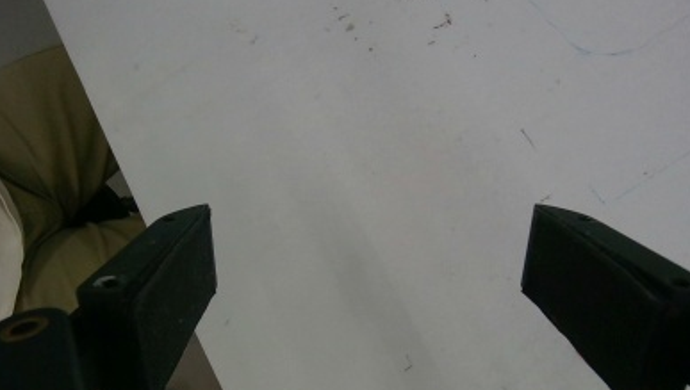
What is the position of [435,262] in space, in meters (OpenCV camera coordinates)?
(0.054, 0.041, 0.233)

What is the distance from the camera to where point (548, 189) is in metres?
0.240

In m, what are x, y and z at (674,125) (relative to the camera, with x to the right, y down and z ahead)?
(0.204, -0.043, 0.246)

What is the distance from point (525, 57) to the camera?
0.262m

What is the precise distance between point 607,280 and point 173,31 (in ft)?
0.993

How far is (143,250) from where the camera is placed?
0.244 ft

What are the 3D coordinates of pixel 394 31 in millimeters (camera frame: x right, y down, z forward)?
(34, -113, 271)

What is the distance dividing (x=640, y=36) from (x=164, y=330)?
0.325 meters

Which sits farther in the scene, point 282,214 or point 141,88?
point 141,88

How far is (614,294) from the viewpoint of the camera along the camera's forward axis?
7.2cm

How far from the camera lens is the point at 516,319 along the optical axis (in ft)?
0.733

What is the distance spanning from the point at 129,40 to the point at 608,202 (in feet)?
1.120

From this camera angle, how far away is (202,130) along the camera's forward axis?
26.0 centimetres

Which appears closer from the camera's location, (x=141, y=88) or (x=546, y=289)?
(x=546, y=289)

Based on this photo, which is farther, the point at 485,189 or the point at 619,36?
the point at 619,36

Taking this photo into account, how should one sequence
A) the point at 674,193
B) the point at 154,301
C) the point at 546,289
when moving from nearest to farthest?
the point at 154,301 < the point at 546,289 < the point at 674,193

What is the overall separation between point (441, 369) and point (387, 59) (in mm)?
199

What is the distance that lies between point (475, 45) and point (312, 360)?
22.9cm

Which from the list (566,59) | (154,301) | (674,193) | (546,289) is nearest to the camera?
(154,301)

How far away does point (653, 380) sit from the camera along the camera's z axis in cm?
6.7

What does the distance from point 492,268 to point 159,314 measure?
0.665ft

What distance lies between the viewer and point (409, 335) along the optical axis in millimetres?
224

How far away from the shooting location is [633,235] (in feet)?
0.759
